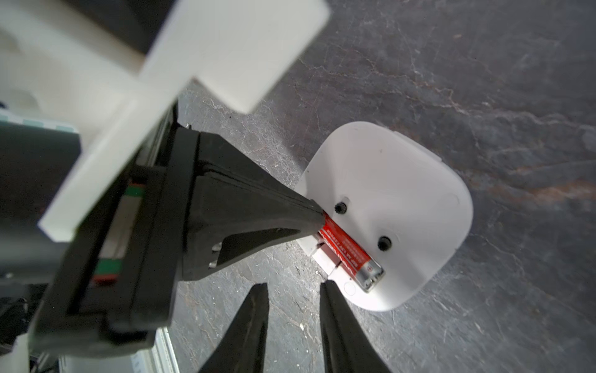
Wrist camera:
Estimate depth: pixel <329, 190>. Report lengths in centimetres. 13.4 centimetres
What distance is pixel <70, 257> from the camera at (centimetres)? 5.4 centimetres
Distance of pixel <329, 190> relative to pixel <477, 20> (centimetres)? 13.2 centimetres
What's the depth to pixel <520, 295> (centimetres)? 11.2 centimetres
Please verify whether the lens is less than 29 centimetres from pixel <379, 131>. yep
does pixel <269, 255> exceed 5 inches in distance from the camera yep
